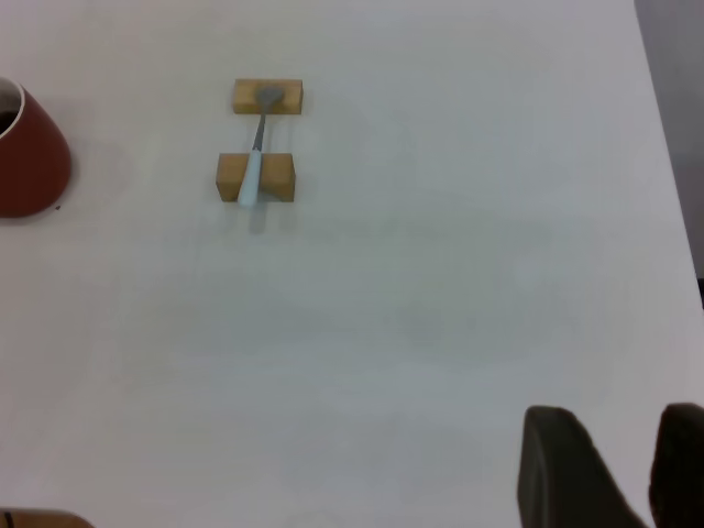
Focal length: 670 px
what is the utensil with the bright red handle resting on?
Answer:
handle is pale blue, not red; it's on two wooden blocks
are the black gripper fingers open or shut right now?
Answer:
open
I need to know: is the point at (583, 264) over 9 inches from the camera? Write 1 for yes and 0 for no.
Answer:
1
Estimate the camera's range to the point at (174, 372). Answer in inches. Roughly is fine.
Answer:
19
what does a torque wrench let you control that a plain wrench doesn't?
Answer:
how tightly a fastener is turned
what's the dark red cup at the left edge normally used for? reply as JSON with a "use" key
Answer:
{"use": "holding drinks"}
